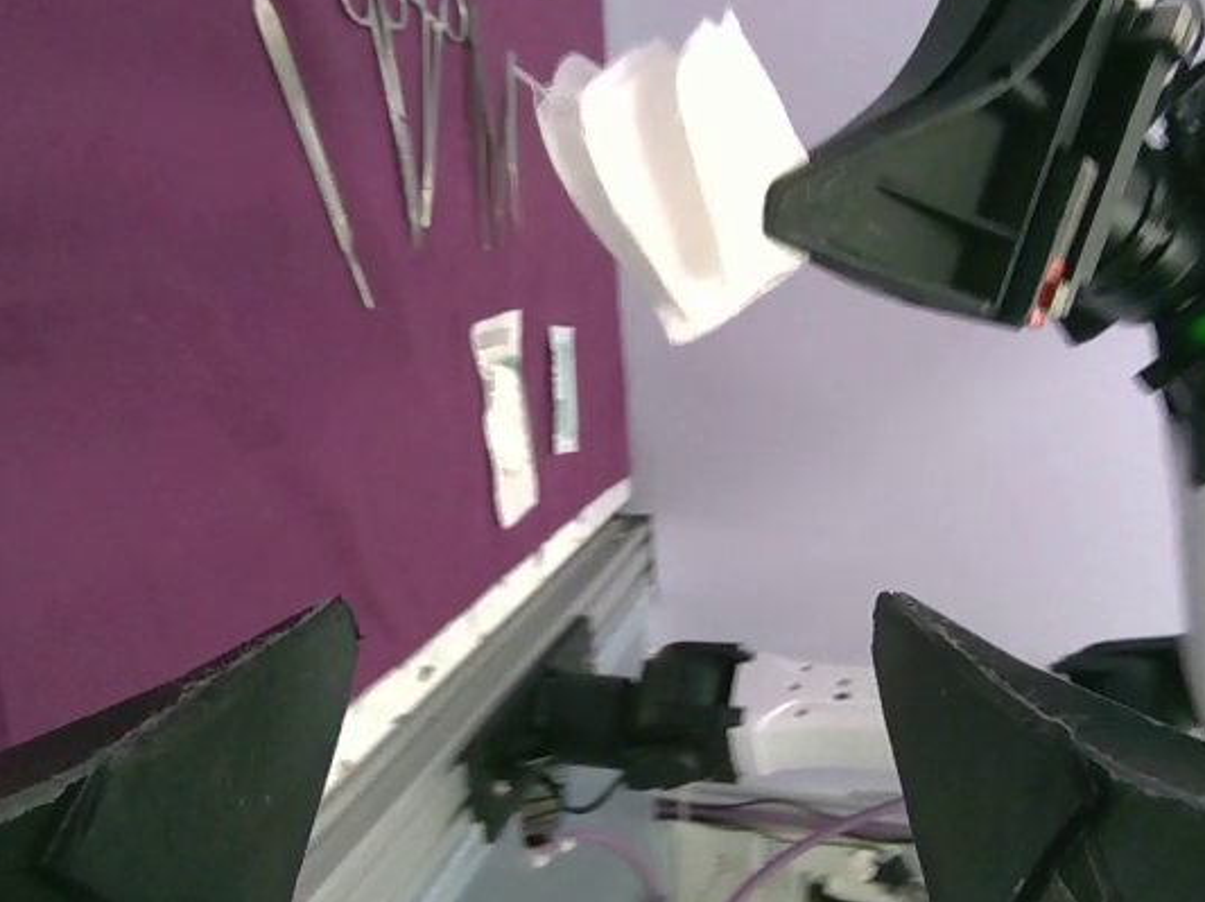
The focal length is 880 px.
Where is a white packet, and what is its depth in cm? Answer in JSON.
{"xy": [496, 337], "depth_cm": 54.9}
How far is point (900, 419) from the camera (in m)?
0.780
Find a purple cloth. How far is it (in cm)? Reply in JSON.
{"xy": [184, 446], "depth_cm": 30.8}
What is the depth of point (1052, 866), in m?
0.084
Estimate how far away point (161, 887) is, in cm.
8.8
